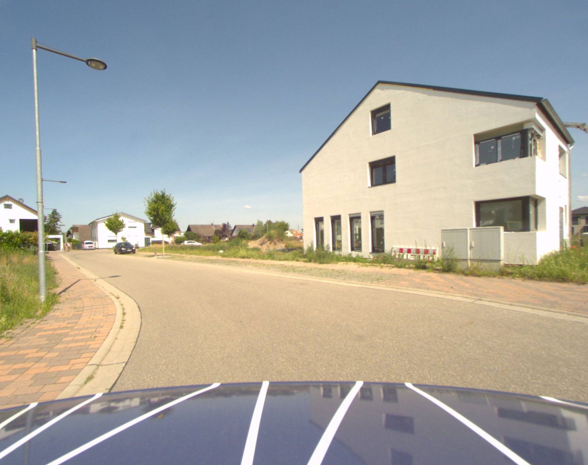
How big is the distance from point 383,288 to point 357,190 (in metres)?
9.50

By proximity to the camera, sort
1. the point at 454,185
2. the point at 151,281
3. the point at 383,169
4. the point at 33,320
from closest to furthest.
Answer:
the point at 33,320 → the point at 151,281 → the point at 454,185 → the point at 383,169

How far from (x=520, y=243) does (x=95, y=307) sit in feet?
47.5

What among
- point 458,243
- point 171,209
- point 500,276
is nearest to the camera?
point 500,276

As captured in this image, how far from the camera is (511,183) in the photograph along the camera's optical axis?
38.3 feet

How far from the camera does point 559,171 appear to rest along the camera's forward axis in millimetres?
14477

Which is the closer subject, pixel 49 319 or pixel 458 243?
pixel 49 319

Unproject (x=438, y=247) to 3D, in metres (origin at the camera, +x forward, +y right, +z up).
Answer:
(9.45, 4.57, -0.50)

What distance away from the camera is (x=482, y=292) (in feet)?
24.1

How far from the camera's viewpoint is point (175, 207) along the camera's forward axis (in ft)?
75.0

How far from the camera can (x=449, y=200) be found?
13.2 meters

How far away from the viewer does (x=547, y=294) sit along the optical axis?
6.91m

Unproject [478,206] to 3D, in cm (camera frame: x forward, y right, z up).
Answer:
(1269, 768, 107)

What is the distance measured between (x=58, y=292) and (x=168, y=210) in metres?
14.6

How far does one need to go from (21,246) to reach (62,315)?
19.3 m

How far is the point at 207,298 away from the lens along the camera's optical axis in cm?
735

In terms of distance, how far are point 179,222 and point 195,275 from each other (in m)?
43.8

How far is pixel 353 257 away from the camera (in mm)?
16755

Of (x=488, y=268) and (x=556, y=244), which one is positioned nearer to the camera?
(x=488, y=268)

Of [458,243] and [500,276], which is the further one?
[458,243]

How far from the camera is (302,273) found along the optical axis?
434 inches

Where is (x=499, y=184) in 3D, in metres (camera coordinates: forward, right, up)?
(11.93, 7.96, 1.84)

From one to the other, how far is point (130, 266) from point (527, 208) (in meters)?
20.2
